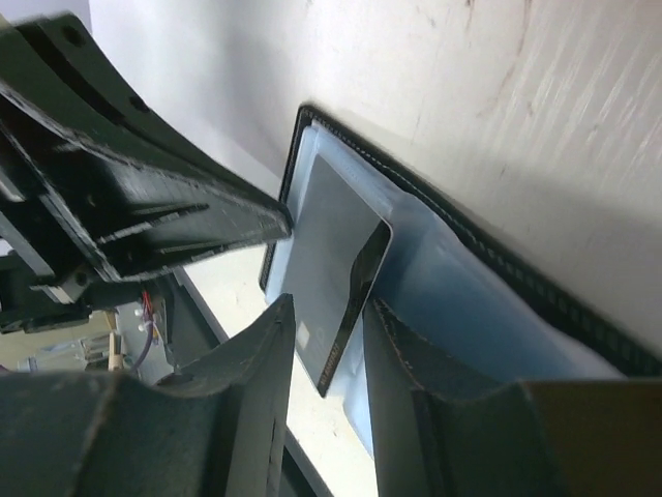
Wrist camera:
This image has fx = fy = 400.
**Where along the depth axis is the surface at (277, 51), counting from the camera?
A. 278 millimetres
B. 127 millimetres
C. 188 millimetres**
C.

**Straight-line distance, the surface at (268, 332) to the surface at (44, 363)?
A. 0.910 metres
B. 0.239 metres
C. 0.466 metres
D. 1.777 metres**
A.

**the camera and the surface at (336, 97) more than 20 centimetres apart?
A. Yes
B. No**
B.

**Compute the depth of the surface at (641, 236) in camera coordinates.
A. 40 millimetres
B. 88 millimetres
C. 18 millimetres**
B.

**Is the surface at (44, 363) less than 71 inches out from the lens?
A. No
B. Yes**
B.

